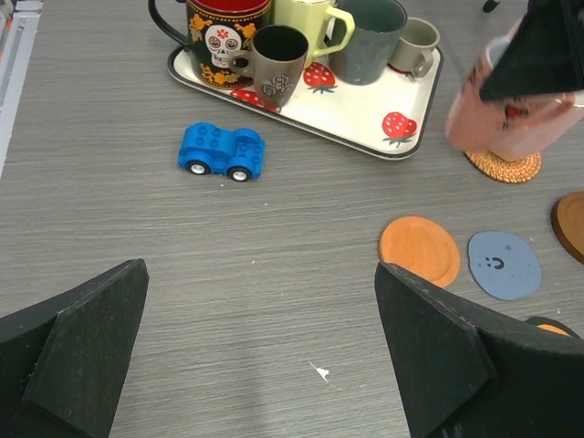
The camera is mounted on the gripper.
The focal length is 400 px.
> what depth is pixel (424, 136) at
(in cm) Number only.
54.1
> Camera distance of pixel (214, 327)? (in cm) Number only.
37.2
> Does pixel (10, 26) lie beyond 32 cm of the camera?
Yes
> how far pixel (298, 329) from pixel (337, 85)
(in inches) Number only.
13.8
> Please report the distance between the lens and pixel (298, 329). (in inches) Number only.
15.1
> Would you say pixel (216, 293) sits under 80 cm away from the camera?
Yes
